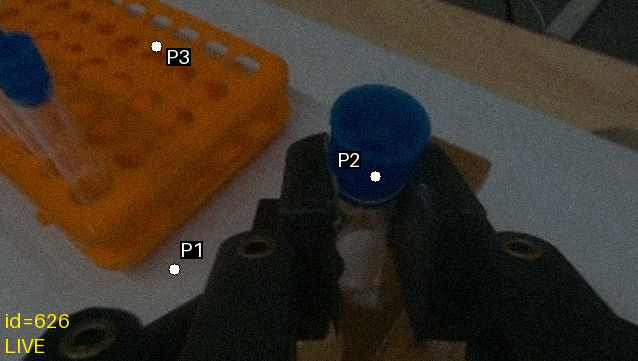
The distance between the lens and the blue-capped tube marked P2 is 7.8 cm.
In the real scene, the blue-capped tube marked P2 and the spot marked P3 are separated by 20.3 cm, point to point.
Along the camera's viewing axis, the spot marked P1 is 22.0 cm out.
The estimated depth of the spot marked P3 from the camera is 24.2 cm.
